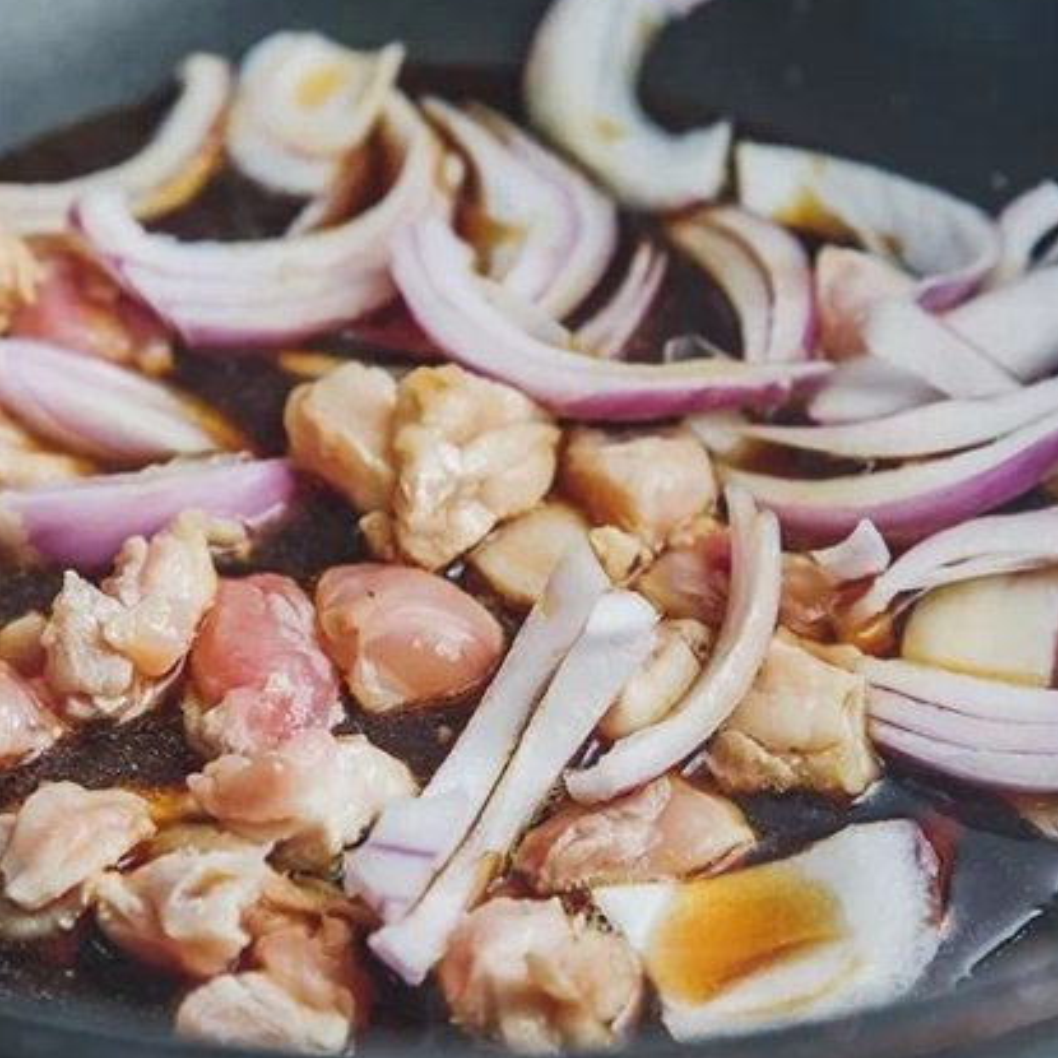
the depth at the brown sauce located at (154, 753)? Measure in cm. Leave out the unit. 43.3
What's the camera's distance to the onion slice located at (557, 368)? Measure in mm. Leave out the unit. 469
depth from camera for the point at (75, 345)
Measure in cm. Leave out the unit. 48.2
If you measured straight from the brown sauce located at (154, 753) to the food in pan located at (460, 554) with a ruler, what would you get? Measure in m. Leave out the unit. 0.052
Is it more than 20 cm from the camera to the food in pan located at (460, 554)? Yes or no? yes
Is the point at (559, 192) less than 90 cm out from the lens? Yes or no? yes
